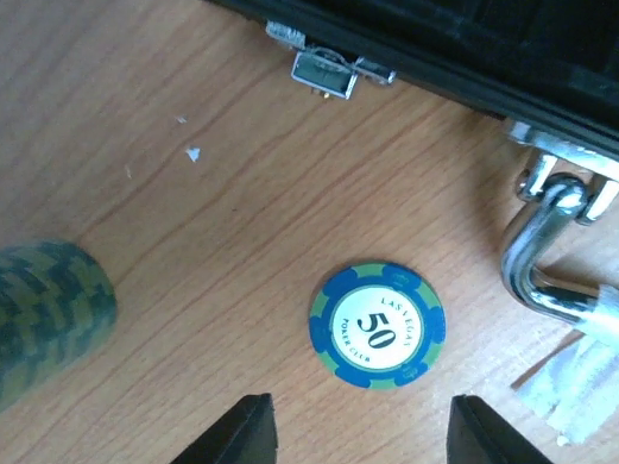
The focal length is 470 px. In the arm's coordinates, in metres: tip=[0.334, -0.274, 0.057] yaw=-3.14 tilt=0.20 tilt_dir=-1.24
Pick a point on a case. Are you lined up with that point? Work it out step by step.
Case: pixel (484, 27)
Spot straight below the gripper: (373, 337)
Gap right in the image ≈ 0.020 m
Gap up in the image ≈ 0.076 m
Image right, in the arm's axes = (cos(yaw), sin(yaw)) = (cos(-3.14), sin(-3.14)) = (-1.000, -0.002)
Image up, in the arm's axes = (-sin(yaw), cos(yaw)) = (0.002, -1.000)
Move = gap right · image right + gap up · image up = 0.020 · (-1.000, -0.002) + 0.076 · (0.002, -1.000) = (-0.020, -0.076) m
Goal = tip + move = (0.334, -0.274) + (-0.020, -0.076) = (0.314, -0.350) m
Length of the move = √((-0.020)² + (-0.076)²) = 0.079 m
Lined up (within 0.02 m)? 0.079 ≥ 0.02, so no
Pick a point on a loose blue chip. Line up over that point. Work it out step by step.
Loose blue chip: pixel (377, 326)
Spot straight below the gripper: (373, 337)
Gap right in the image ≈ 0.001 m
Gap up in the image ≈ 0.004 m
Image right, in the arm's axes = (cos(yaw), sin(yaw)) = (cos(-3.14), sin(-3.14)) = (-1.000, -0.002)
Image up, in the arm's axes = (-sin(yaw), cos(yaw)) = (0.002, -1.000)
Move = gap right · image right + gap up · image up = 0.001 · (-1.000, -0.002) + 0.004 · (0.002, -1.000) = (-0.001, -0.004) m
Goal = tip + move = (0.334, -0.274) + (-0.001, -0.004) = (0.333, -0.278) m
Length of the move = √((-0.001)² + (-0.004)²) = 0.004 m
Lined up before the move (within 0.02 m)? 0.004 < 0.02, so yes
